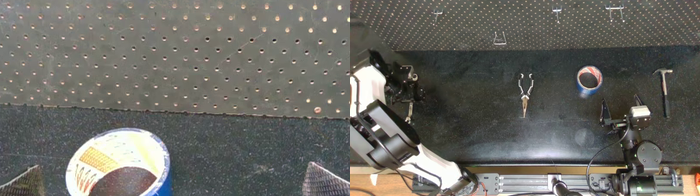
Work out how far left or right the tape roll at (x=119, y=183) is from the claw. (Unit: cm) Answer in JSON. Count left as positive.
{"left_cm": 5.7}
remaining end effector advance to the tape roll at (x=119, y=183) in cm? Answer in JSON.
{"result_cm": 12.7}
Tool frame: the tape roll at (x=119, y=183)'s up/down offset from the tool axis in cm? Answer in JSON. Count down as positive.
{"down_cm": 15.1}
